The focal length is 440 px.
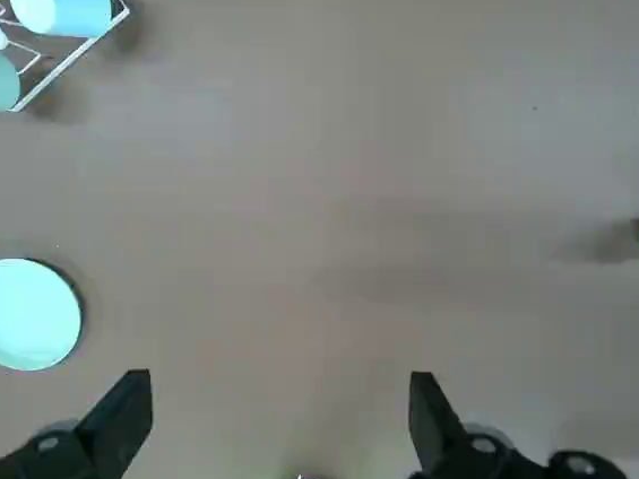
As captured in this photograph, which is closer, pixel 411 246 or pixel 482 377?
pixel 411 246

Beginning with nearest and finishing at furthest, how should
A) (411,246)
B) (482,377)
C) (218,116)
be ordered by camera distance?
1. (218,116)
2. (411,246)
3. (482,377)

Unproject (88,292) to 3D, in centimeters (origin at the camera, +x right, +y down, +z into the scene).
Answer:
(-36.5, 8.3, 68.1)

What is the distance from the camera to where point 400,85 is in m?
0.64

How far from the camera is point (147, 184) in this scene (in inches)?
25.75

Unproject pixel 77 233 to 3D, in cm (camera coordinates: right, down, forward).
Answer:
(-37.5, -1.0, 66.5)

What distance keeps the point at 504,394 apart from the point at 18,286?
80.2cm

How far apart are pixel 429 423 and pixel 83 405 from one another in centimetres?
76.8

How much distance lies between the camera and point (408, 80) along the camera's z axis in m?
0.64

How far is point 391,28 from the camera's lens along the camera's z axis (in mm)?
621

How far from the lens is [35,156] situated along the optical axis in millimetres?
642

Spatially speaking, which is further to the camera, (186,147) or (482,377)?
(482,377)

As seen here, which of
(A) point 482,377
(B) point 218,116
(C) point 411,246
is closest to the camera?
(B) point 218,116

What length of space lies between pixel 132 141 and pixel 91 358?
35.8 cm

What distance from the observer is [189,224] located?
66.6cm

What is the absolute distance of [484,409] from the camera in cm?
73.3

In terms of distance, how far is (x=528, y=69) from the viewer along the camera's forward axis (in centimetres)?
63.6

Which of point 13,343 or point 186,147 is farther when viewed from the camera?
point 13,343

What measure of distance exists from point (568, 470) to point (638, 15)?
0.76m

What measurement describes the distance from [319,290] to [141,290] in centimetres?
28.0

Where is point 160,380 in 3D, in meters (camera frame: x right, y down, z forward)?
(-0.261, 0.231, 0.710)

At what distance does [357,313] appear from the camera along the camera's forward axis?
69.7cm

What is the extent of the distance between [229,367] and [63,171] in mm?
398
